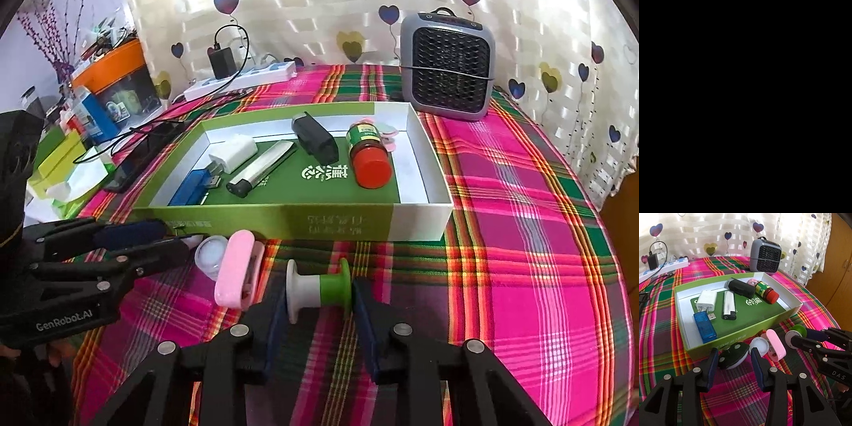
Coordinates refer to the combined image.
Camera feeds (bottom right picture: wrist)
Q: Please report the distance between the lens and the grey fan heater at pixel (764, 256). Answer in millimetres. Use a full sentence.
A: From the lens, the grey fan heater at pixel (764, 256) is about 262 mm away.
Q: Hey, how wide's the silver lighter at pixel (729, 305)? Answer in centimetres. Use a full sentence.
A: Edge to edge, the silver lighter at pixel (729, 305) spans 2.1 cm.
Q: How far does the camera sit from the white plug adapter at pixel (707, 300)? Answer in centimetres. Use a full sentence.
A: Looking through the camera, the white plug adapter at pixel (707, 300) is about 17.0 cm away.
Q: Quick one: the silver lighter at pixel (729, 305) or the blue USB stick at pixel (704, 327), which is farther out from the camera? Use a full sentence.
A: Of the blue USB stick at pixel (704, 327) and the silver lighter at pixel (729, 305), the more distant from the viewpoint is the silver lighter.
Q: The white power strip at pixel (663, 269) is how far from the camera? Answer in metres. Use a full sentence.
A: The distance between the lens and the white power strip at pixel (663, 269) is 0.278 m.
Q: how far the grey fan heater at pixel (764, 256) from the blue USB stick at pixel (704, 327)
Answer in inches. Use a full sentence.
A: The actual distance between the grey fan heater at pixel (764, 256) and the blue USB stick at pixel (704, 327) is close to 11.4 in.
